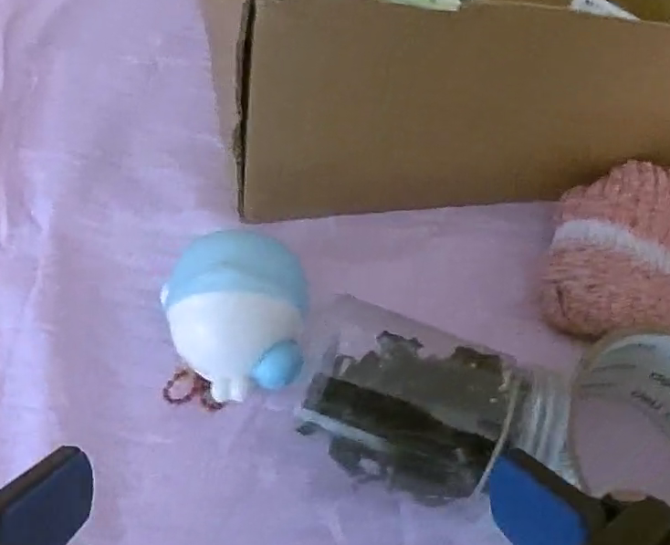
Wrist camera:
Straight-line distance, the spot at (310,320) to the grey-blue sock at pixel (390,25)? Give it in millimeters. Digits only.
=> Can't see any grey-blue sock.
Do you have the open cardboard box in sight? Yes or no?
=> Yes.
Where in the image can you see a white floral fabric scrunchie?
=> Not in this picture.
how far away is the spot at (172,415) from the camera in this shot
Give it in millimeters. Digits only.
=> 218
